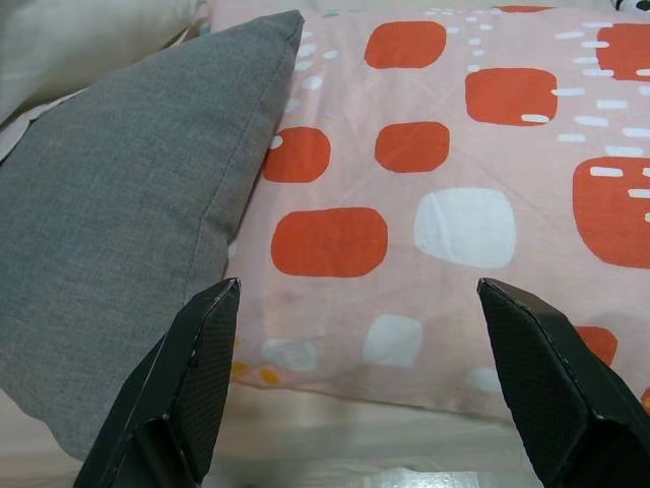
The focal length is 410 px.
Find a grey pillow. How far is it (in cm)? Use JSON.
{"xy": [125, 187], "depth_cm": 22.0}
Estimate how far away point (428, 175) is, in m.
0.26
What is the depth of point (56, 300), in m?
0.20
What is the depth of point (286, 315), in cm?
27.5
